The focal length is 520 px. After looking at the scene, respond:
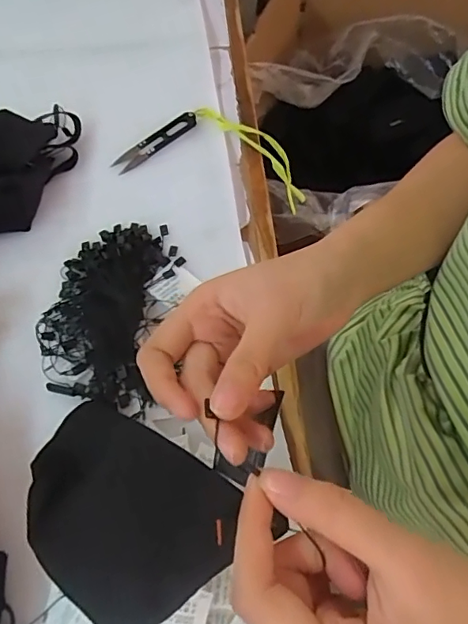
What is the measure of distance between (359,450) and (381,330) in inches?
4.24

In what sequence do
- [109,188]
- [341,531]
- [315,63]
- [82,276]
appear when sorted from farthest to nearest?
1. [315,63]
2. [109,188]
3. [82,276]
4. [341,531]

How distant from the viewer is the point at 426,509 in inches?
13.74

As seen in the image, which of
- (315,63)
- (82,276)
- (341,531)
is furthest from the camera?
(315,63)

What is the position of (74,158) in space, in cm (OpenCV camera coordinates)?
(-16.1, -15.7, 51.6)

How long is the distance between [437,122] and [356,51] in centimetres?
24.3

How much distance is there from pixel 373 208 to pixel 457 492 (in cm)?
18.9

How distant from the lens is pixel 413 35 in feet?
3.27

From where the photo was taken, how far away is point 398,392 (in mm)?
389

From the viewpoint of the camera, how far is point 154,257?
18.60 inches

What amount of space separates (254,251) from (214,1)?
0.38m

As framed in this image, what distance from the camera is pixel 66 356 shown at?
42.8 centimetres

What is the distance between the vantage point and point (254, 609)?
18.0 cm

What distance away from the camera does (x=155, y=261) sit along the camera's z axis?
0.47 meters

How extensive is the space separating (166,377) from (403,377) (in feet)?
0.70

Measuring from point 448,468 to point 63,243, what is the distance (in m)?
0.37

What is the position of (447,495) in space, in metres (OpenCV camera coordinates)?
(0.137, 0.116, 0.338)

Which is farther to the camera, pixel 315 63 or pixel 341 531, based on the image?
pixel 315 63

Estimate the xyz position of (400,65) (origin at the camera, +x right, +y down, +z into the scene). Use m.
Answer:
(0.345, -0.513, 1.024)

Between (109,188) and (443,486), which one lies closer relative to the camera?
(443,486)

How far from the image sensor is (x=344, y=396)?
47.8 centimetres

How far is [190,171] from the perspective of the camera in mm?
531

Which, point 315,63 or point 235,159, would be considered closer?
point 235,159
